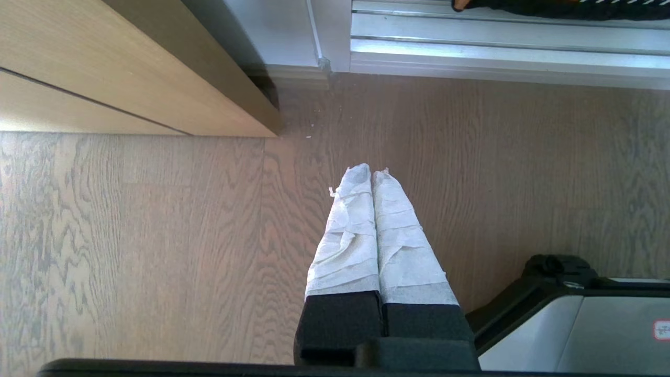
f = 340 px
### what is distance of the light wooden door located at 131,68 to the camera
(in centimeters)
It's 27.2 cm away.

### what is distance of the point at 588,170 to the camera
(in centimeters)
It's 61.5 cm away.

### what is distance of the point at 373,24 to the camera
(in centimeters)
It's 55.2 cm away.

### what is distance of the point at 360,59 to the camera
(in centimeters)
It's 57.6 cm away.

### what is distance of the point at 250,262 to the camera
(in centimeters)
It's 62.6 cm away.

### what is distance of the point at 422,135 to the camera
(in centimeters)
It's 62.0 cm away.

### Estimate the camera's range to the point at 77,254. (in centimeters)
That's 63.3 cm.

